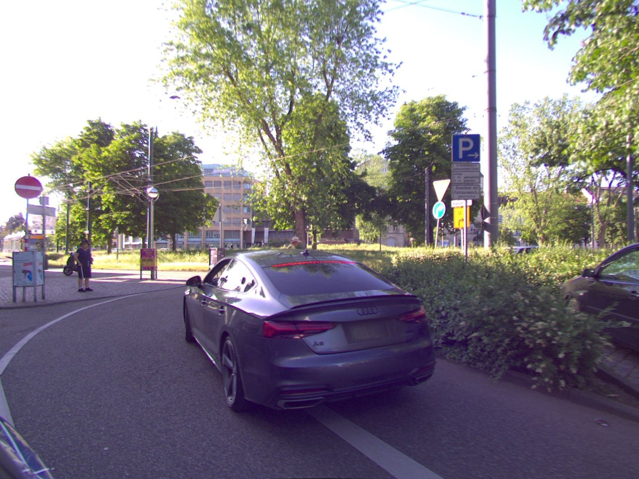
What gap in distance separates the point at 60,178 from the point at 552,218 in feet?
213

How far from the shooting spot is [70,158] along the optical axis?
49085 mm

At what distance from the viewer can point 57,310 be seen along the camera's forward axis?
9120 mm

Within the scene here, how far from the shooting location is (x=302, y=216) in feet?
98.4

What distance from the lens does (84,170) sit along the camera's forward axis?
42930 millimetres

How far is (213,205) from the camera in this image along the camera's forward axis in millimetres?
55027

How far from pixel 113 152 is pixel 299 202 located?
1983cm

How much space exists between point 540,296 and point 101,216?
49134mm

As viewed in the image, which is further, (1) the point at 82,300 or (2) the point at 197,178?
(2) the point at 197,178

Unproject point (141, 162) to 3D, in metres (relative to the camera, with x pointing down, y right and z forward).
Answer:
(-6.76, -16.02, 36.19)

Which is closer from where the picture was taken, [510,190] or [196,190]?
[196,190]

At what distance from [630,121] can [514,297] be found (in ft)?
20.3

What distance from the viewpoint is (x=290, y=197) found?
95.6ft

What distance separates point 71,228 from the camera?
52.2 meters

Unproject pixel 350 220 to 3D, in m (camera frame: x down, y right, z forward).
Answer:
(-1.69, 2.87, 36.02)

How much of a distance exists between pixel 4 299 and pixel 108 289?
3.30 meters

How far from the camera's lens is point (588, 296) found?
4098 mm

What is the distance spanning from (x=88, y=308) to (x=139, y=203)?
102 feet

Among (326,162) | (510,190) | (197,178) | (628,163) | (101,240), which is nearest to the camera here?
(326,162)

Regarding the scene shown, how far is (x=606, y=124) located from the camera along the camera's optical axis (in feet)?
25.2

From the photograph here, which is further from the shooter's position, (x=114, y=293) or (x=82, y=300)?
(x=114, y=293)

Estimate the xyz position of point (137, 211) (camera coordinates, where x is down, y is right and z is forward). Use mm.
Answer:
(-2579, -17300, 38172)

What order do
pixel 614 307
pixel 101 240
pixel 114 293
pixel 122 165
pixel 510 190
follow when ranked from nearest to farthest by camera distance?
pixel 614 307
pixel 114 293
pixel 122 165
pixel 101 240
pixel 510 190
